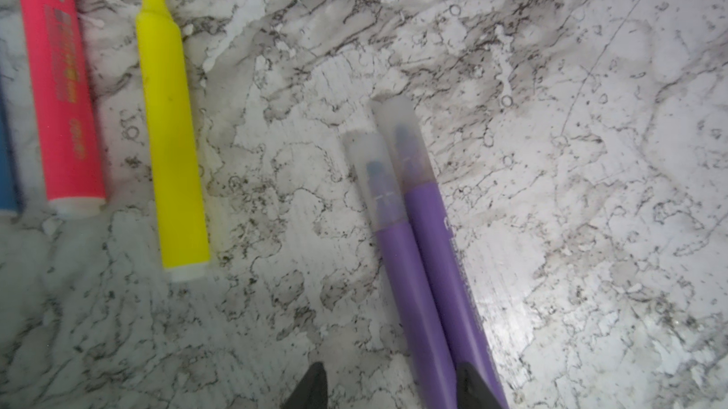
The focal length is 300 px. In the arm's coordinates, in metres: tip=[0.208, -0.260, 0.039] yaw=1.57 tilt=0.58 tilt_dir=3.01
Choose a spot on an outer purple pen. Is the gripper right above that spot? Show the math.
Outer purple pen: pixel (394, 111)
Going straight down, the gripper lands at: (382, 343)
Gap right in the picture ≈ 0.005 m
Gap up in the picture ≈ 0.094 m
Picture right, in the arm's axes = (cos(yaw), sin(yaw)) = (cos(1.57), sin(1.57)) = (0.001, 1.000)
Picture up, in the arm's axes = (-sin(yaw), cos(yaw)) = (-1.000, 0.001)
Move = gap right × picture right + gap up × picture up = 0.005 × (0.001, 1.000) + 0.094 × (-1.000, 0.001) = (-0.094, 0.005) m
Target = tip + move = (0.208, -0.260) + (-0.094, 0.005) = (0.114, -0.255) m
Length of the move = √((-0.094)² + 0.005²) = 0.094 m
Lined up (within 0.02 m)? 0.094 ≥ 0.02, so no
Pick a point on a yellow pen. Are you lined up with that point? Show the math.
Yellow pen: pixel (183, 239)
Going straight down, the gripper lands at: (382, 343)
Gap right in the picture ≈ -0.075 m
Gap up in the picture ≈ 0.041 m
Picture right, in the arm's axes = (cos(yaw), sin(yaw)) = (cos(1.57), sin(1.57)) = (0.001, 1.000)
Picture up, in the arm's axes = (-sin(yaw), cos(yaw)) = (-1.000, 0.001)
Move = gap right × picture right + gap up × picture up = -0.075 × (0.001, 1.000) + 0.041 × (-1.000, 0.001) = (-0.041, -0.075) m
Target = tip + move = (0.208, -0.260) + (-0.041, -0.075) = (0.167, -0.335) m
Length of the move = √((-0.041)² + (-0.075)²) = 0.085 m
Lined up (within 0.02 m)? 0.085 ≥ 0.02, so no
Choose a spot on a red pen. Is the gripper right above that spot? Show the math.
Red pen: pixel (50, 17)
Going straight down, the gripper lands at: (382, 343)
Gap right in the picture ≈ -0.129 m
Gap up in the picture ≈ 0.121 m
Picture right, in the arm's axes = (cos(yaw), sin(yaw)) = (cos(1.57), sin(1.57)) = (0.001, 1.000)
Picture up, in the arm's axes = (-sin(yaw), cos(yaw)) = (-1.000, 0.001)
Move = gap right × picture right + gap up × picture up = -0.129 × (0.001, 1.000) + 0.121 × (-1.000, 0.001) = (-0.121, -0.129) m
Target = tip + move = (0.208, -0.260) + (-0.121, -0.129) = (0.087, -0.389) m
Length of the move = √((-0.121)² + (-0.129)²) = 0.177 m
Lined up (within 0.02 m)? 0.177 ≥ 0.02, so no
